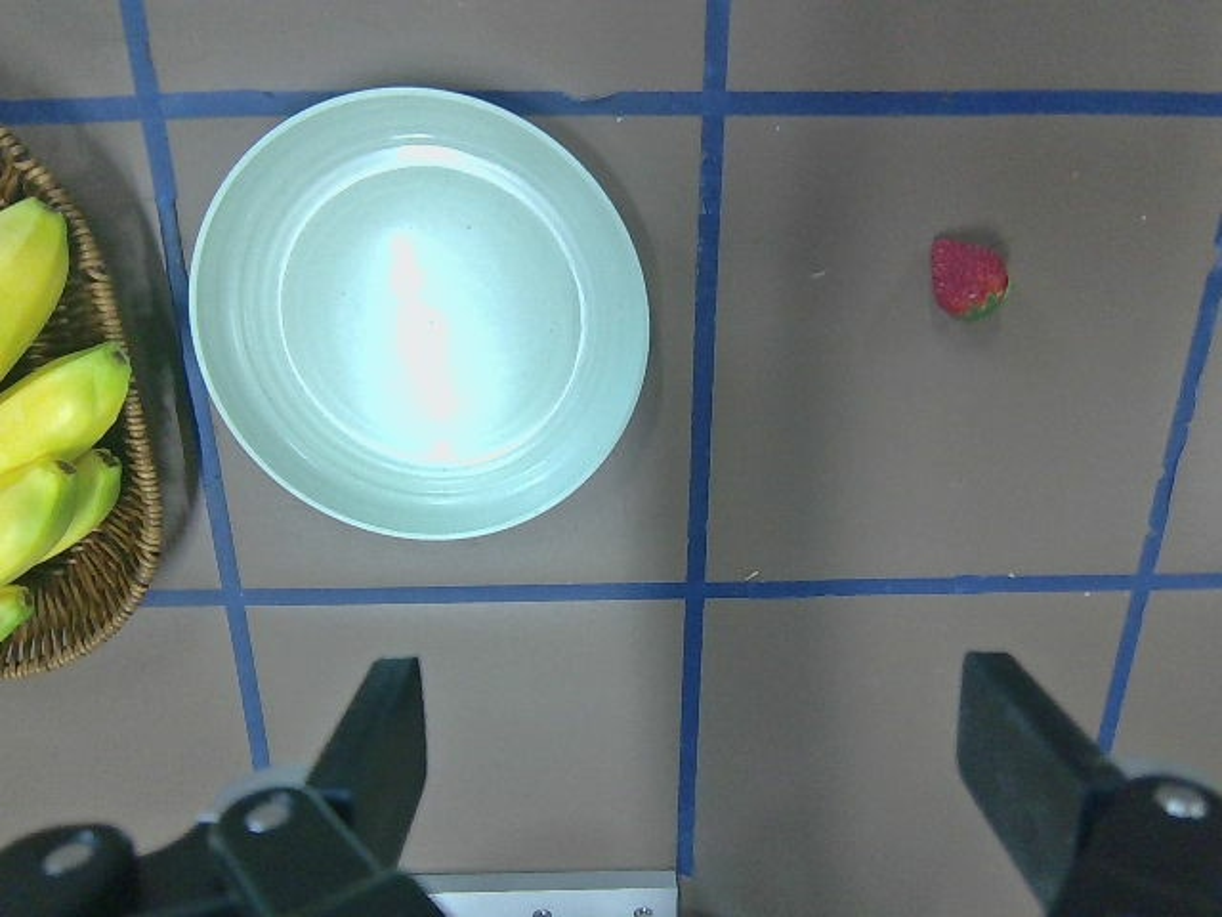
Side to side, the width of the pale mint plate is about 7.7 in.
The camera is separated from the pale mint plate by 15.8 in.
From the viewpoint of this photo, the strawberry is 15.2 in away.
